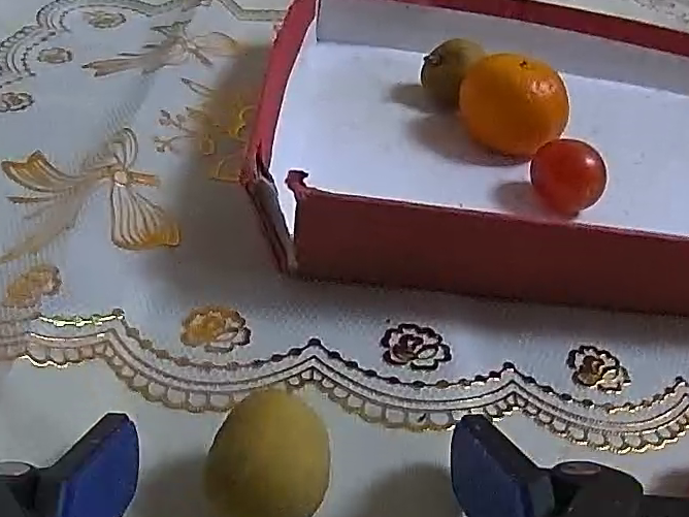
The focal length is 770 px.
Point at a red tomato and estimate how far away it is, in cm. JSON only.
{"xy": [569, 170], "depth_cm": 25.7}
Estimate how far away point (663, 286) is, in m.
0.21
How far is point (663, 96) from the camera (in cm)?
36.9
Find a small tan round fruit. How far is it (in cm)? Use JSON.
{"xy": [271, 450], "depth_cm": 14.8}
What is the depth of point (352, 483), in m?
0.17
